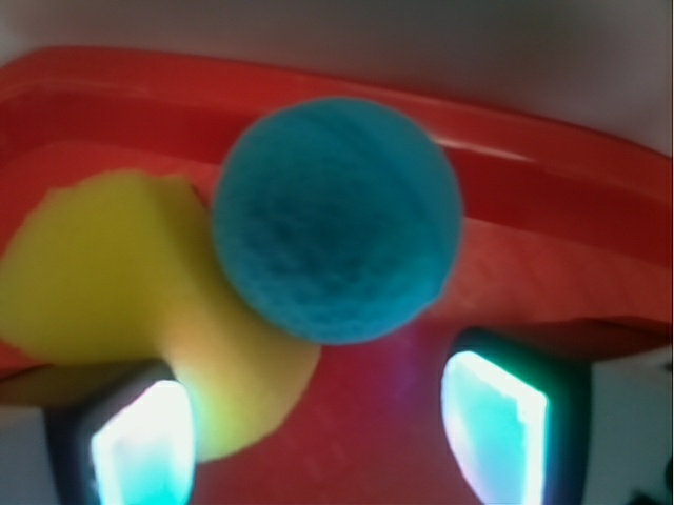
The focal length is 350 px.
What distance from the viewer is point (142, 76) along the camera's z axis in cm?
8.9

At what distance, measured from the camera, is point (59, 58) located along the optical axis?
9.2cm

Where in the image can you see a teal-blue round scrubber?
[337,220]

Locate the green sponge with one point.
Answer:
(117, 285)

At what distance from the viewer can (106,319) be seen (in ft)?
0.23

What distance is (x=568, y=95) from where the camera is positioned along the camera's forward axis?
83 mm

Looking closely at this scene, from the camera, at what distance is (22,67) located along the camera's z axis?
3.64 inches

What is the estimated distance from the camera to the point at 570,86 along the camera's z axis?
0.08 meters
